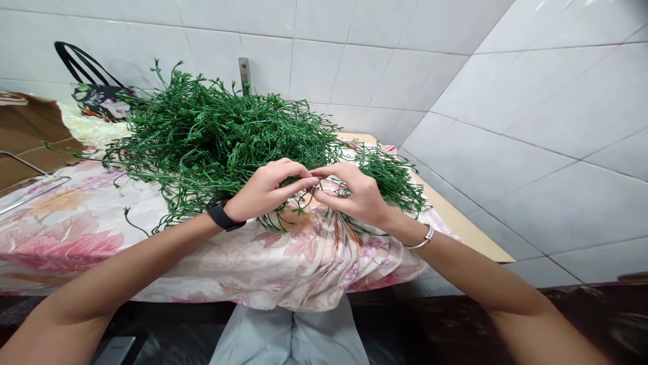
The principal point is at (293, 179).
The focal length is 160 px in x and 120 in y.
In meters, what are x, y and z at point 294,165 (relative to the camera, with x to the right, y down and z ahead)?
(0.001, -0.022, 0.190)

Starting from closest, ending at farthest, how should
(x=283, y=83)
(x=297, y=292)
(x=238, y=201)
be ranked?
(x=238, y=201) → (x=297, y=292) → (x=283, y=83)

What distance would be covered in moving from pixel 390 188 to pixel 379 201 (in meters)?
0.115

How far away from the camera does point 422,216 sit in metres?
0.289

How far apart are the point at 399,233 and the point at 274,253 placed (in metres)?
0.162

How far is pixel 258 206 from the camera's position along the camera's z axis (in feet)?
0.559

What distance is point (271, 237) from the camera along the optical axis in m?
0.231

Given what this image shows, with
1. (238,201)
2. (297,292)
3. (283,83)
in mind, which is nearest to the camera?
(238,201)

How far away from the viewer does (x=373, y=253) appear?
0.221 meters

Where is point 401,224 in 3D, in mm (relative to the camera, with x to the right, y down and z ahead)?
(130, 72, 194)

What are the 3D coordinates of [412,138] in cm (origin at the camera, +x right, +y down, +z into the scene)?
(50.5, -23.5, 68.4)

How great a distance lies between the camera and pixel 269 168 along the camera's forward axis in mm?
181

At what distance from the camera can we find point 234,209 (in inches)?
6.80

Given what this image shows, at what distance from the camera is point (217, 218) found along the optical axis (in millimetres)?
170

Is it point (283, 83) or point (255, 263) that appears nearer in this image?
point (255, 263)

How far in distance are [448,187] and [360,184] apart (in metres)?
0.564

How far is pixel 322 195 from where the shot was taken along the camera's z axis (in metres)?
0.197

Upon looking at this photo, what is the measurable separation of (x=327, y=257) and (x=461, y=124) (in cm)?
66.9

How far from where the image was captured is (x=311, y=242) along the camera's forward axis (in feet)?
0.742

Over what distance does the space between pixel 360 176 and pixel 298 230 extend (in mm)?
139

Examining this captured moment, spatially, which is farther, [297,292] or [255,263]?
[297,292]

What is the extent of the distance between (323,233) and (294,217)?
2.11 inches
